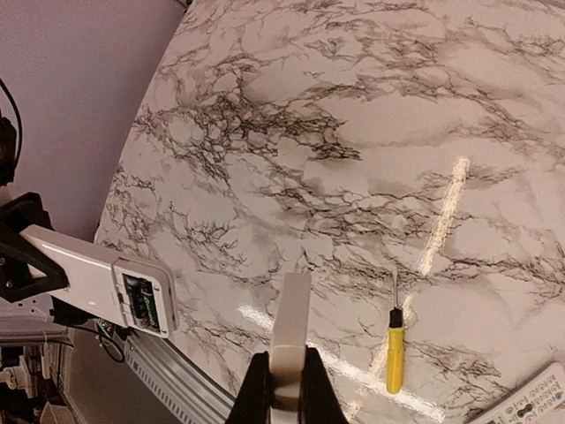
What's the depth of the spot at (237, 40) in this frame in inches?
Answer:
Somewhere near 20.2 inches.
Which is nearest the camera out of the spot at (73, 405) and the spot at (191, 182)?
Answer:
The closer one is the spot at (191, 182).
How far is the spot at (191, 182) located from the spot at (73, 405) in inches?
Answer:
Roughly 33.0 inches in a straight line.
